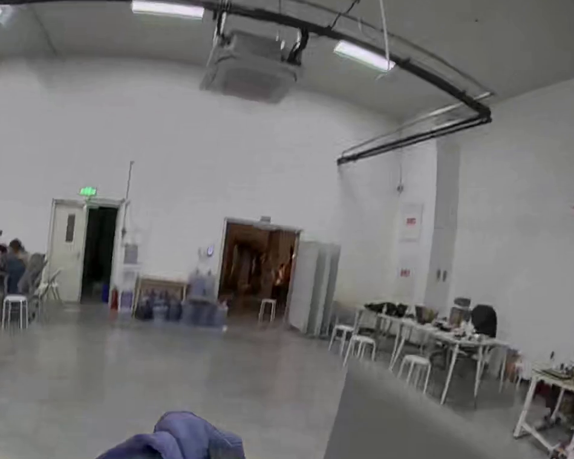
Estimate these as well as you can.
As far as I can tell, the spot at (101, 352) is 11.2 ft from the camera.
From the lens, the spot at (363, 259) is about 26.4 ft away.
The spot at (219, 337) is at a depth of 17.4 ft.
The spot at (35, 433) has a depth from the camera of 4.8 ft.
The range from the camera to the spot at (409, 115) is 27.0 ft.
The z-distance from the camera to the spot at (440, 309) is 23.8 ft.
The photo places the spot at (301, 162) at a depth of 24.9 ft.
